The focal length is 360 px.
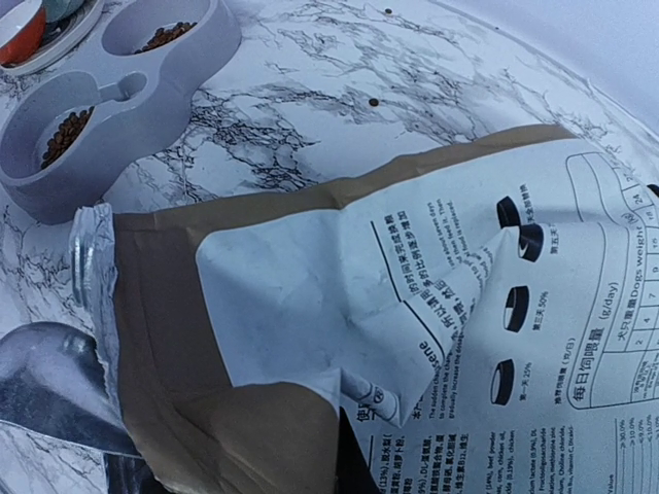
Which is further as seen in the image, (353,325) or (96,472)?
(96,472)

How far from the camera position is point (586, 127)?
311 millimetres

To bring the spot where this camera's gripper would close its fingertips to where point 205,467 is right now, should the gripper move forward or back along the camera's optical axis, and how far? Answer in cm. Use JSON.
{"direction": "back", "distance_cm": 3.0}

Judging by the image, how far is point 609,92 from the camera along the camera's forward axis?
1.099 feet

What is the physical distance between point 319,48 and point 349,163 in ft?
0.477

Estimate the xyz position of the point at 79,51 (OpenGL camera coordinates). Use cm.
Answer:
(-25.1, 20.1, -27.4)

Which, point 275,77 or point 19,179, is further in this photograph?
point 275,77

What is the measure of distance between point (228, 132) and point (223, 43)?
0.106m

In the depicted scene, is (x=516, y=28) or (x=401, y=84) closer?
(x=401, y=84)

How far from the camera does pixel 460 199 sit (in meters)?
0.118

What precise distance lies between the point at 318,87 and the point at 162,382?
29.8cm

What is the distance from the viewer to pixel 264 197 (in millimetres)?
121

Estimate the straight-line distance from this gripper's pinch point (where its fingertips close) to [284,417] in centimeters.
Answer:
2.6

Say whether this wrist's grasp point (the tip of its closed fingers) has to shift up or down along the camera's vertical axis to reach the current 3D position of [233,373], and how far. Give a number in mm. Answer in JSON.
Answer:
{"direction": "up", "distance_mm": 18}

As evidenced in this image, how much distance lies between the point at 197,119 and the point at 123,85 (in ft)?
0.256

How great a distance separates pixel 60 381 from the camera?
0.085 meters

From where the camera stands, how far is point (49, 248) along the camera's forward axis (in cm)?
25.9

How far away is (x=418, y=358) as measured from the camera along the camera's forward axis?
0.093 m

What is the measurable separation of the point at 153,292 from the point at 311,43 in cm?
33.1

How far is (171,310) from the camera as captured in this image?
0.303ft

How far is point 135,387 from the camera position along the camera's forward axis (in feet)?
0.244

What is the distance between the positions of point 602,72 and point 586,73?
0.026 metres

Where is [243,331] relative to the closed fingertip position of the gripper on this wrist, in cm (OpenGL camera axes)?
(-2.2, 2.8, -0.1)

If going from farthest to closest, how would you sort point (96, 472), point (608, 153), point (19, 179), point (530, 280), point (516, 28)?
point (516, 28), point (608, 153), point (19, 179), point (96, 472), point (530, 280)

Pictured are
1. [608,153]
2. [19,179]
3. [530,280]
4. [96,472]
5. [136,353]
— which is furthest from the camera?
[608,153]

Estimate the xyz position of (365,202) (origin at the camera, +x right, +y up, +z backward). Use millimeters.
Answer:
(15, 15, -123)

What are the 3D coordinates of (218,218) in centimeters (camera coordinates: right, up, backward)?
(-3.3, 0.8, -11.3)
